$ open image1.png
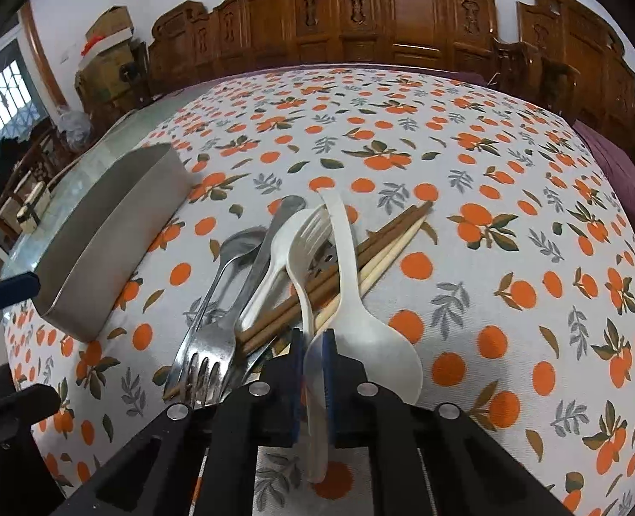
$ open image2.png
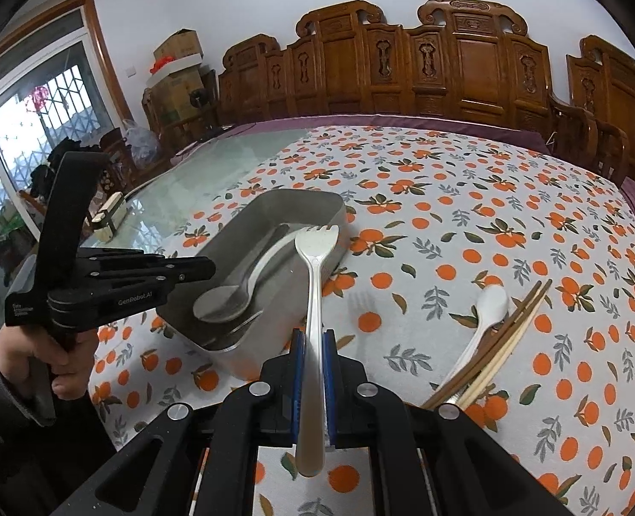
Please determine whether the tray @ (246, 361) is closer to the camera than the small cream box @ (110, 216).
Yes
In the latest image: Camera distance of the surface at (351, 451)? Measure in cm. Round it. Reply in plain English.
I'd say 14 centimetres.
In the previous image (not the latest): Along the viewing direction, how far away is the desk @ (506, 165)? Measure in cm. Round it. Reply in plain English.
That's 21 centimetres.
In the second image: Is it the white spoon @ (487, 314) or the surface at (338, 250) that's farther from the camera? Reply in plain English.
The surface at (338, 250) is the more distant one.
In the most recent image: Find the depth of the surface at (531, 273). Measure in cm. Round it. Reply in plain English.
Looks like 21 centimetres.
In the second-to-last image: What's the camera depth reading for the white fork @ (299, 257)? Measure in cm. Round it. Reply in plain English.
I'd say 16 centimetres.
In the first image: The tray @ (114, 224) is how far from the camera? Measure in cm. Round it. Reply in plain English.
It's roughly 17 centimetres from the lens.
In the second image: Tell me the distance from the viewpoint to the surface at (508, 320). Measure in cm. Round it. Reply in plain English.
Around 18 centimetres.
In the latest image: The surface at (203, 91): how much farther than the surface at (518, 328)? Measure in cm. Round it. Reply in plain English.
About 130 centimetres further away.
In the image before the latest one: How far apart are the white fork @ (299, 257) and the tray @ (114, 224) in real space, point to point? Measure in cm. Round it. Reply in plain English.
About 16 centimetres apart.
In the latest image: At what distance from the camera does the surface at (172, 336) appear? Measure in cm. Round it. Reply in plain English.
25 centimetres or so.
